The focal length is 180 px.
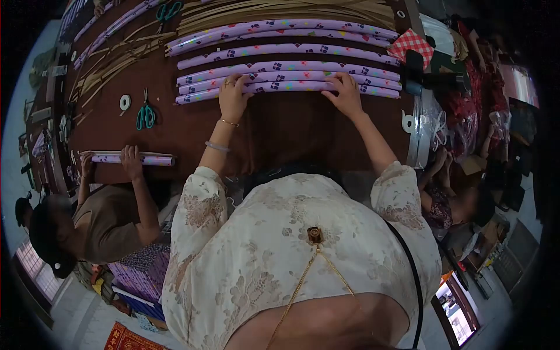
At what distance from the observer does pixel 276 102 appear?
0.473 m

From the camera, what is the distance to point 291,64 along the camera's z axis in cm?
42.1

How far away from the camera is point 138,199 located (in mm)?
545

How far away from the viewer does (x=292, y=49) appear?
1.303 feet

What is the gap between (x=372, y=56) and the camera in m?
0.392

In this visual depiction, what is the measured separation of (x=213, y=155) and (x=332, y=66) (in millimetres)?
404

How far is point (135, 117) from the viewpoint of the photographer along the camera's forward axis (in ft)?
1.575

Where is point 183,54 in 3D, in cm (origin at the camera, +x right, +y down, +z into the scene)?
(-28.5, -38.9, 40.7)

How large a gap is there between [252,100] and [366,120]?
1.029ft

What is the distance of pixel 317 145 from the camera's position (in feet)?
1.720

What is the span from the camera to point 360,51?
39.1cm

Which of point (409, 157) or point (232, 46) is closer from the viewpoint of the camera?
point (232, 46)

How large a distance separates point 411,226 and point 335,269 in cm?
14.2

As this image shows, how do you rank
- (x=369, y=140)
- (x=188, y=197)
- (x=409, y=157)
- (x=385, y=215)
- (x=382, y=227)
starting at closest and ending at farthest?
1. (x=382, y=227)
2. (x=385, y=215)
3. (x=188, y=197)
4. (x=369, y=140)
5. (x=409, y=157)

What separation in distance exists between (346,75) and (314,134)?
0.200m

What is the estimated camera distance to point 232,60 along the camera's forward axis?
1.367 ft

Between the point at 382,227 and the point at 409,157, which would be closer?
the point at 382,227

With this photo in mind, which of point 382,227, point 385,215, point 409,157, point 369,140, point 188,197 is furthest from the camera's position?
point 409,157

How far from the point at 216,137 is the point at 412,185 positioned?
46.6 centimetres

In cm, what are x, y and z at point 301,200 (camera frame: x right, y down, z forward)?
(4.1, 3.3, 26.7)

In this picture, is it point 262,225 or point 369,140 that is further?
point 369,140

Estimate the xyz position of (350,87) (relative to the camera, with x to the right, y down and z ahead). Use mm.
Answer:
(197, -237, 395)

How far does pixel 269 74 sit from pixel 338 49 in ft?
0.714
